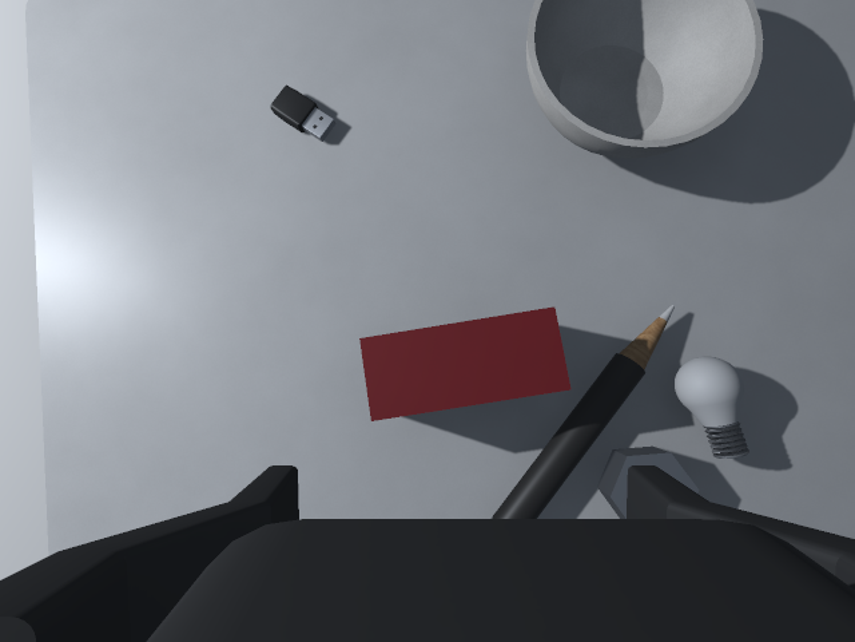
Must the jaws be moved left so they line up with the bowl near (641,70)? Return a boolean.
false
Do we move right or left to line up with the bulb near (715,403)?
Right, judging by the image.
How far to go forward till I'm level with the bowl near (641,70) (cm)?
12.7 centimeters forward.
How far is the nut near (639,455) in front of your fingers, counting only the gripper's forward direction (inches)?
Estimated 3.2 inches.
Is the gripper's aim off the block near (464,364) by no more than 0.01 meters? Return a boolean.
false
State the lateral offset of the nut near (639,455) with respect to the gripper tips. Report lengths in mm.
81 millimeters to the right to line up with the nut near (639,455).
